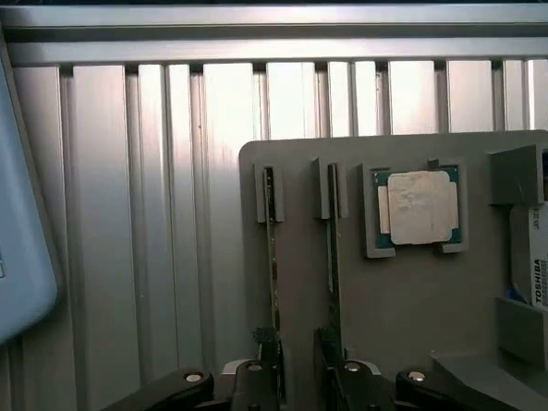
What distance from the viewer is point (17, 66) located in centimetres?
22.7

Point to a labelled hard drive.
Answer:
(547, 273)

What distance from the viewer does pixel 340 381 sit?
0.309ft

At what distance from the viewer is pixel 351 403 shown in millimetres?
83

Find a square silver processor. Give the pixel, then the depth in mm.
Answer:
(420, 206), 218 mm

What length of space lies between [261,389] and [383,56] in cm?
22.1

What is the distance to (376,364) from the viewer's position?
228 millimetres

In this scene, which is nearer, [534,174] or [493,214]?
[534,174]

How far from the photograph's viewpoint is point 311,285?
0.743ft

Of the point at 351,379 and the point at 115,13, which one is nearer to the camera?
the point at 351,379

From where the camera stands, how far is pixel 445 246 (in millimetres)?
222

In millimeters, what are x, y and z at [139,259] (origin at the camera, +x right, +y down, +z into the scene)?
(-85, 34, 227)

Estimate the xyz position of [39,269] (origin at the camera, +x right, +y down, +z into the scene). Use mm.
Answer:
(-125, 34, 192)

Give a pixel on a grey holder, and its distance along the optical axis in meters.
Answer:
(407, 302), 0.230 meters

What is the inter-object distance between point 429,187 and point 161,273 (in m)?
0.17

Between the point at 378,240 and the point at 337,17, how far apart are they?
0.15m

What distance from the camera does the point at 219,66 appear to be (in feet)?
0.77

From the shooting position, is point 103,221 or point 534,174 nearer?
point 534,174

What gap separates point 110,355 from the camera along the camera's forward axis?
224 millimetres

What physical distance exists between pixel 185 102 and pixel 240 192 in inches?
2.64
